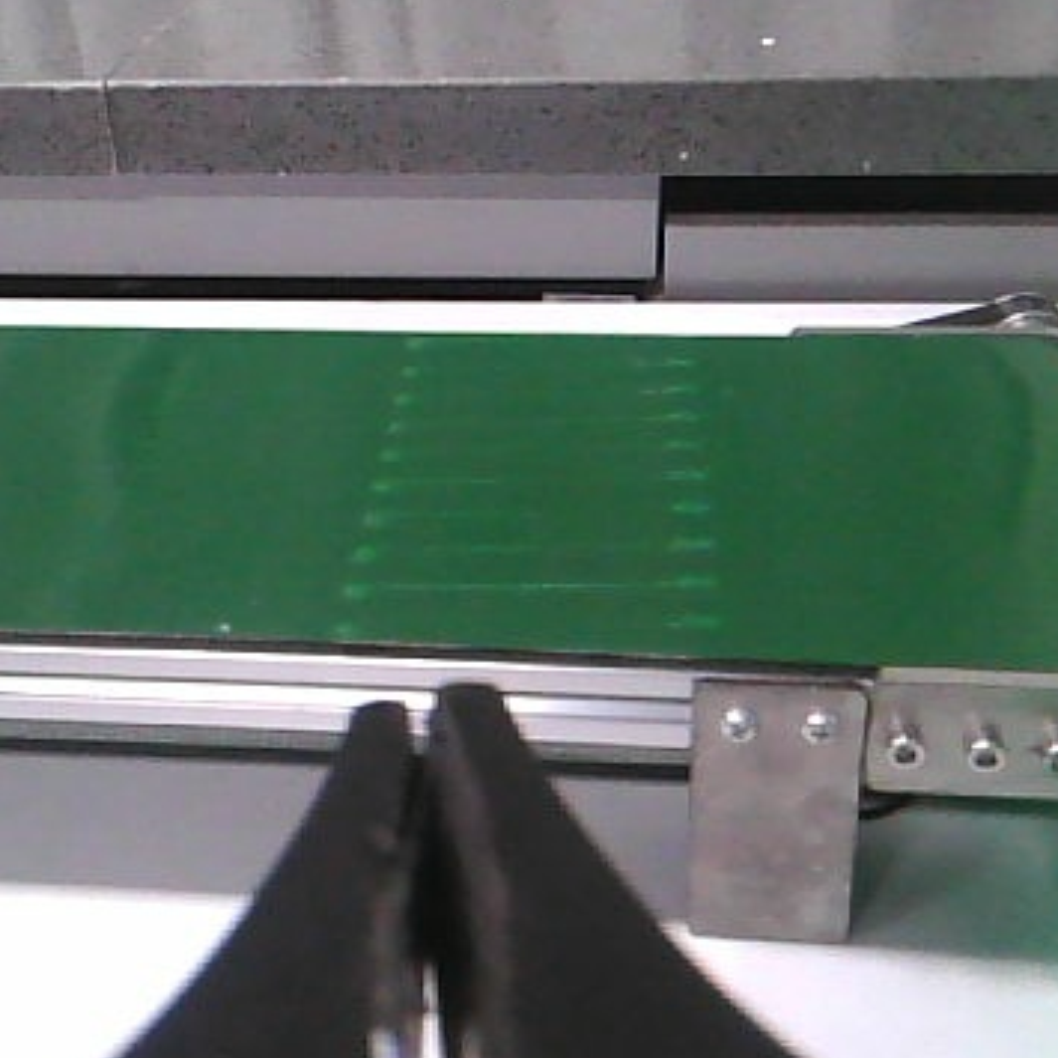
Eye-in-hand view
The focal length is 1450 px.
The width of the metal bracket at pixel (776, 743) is 3 centimetres.
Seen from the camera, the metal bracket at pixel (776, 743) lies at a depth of 28 centimetres.
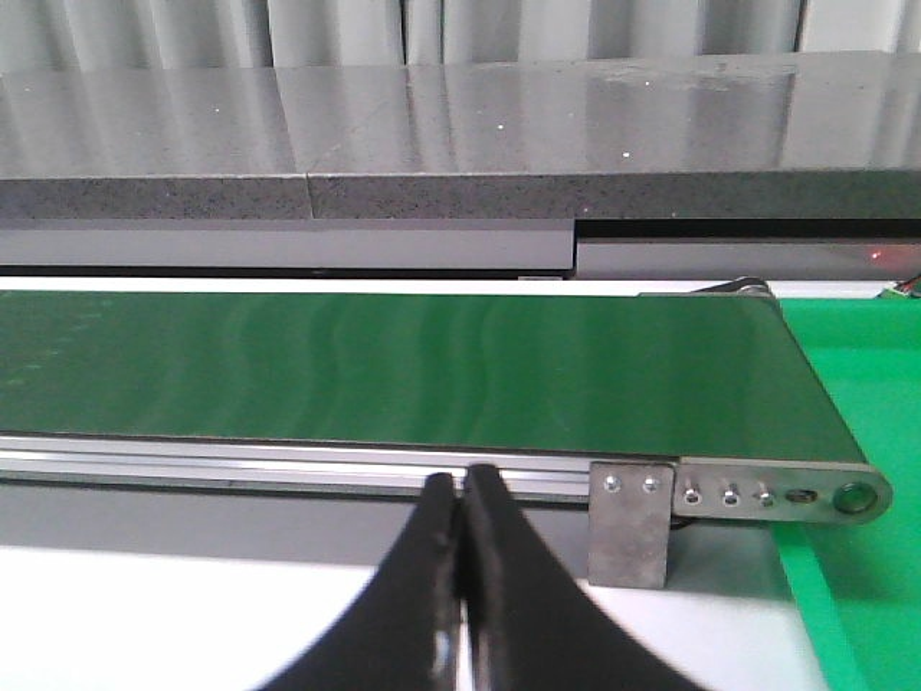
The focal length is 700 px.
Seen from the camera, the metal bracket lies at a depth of 28 centimetres.
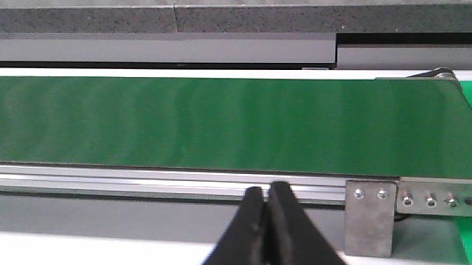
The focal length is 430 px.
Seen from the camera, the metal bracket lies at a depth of 28 centimetres.
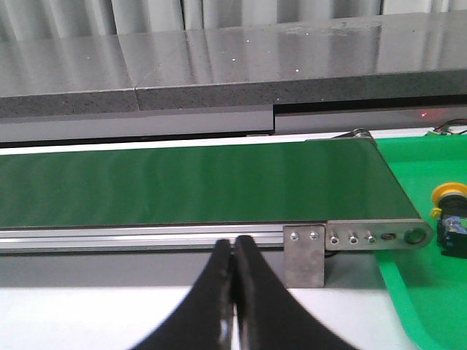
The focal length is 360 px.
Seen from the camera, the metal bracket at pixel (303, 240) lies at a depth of 29 centimetres.
